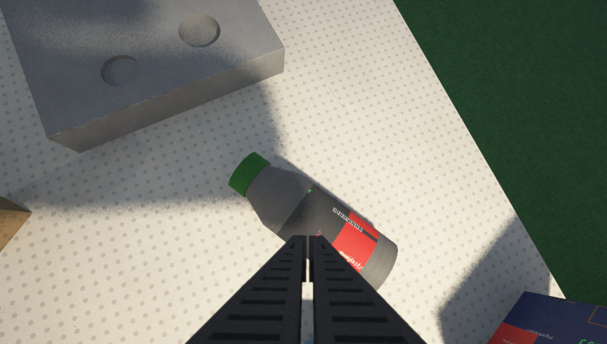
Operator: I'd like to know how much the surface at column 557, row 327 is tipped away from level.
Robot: 90°
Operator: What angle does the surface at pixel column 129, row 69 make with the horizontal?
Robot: 0°
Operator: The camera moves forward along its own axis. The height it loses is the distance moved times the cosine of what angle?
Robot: 16°
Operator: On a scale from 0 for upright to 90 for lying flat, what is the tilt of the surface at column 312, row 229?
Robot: 71°
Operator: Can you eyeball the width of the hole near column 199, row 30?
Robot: 3.1 cm
